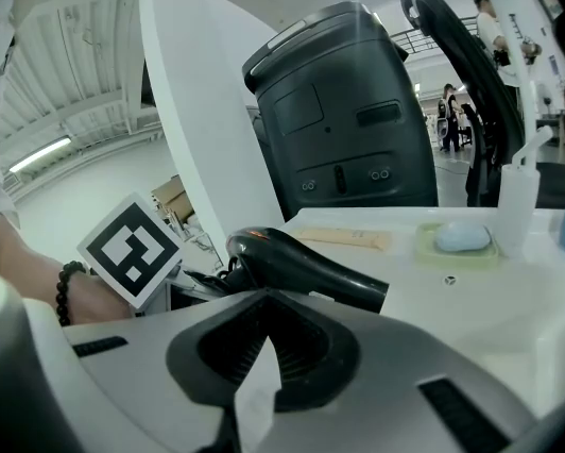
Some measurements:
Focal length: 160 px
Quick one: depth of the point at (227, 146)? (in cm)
Close to 43.2 centimeters.

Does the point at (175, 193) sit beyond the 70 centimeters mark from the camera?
yep

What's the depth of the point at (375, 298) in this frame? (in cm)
Around 12.5 centimeters.

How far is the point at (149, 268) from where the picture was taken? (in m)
Maybe 0.096 meters.

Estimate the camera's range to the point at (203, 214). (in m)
Somewhere near 0.501 meters.

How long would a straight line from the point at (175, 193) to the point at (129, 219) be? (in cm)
About 176.8 centimeters, straight-line.

